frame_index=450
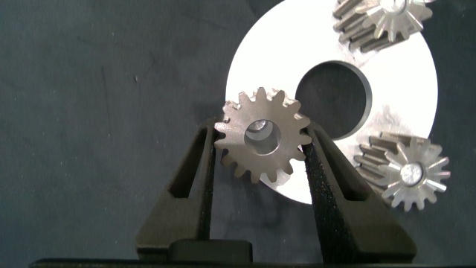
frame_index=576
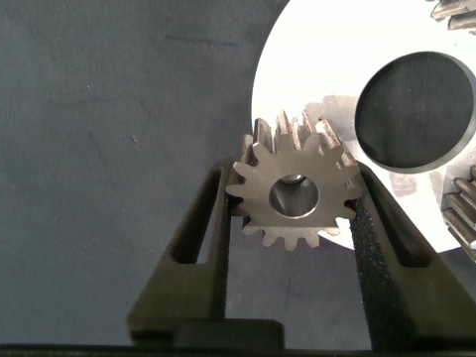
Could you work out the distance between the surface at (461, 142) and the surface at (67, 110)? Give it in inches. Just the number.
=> 7.1
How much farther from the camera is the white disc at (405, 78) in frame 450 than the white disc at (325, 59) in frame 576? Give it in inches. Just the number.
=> 1.2
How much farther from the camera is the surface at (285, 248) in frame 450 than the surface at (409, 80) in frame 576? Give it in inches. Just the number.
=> 1.8
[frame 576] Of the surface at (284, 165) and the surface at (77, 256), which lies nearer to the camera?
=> surface at (284, 165)
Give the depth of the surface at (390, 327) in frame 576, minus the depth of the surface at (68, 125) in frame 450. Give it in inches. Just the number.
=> -3.1
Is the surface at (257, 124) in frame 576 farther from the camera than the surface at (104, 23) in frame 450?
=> No.
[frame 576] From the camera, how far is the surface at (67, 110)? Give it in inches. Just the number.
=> 6.2
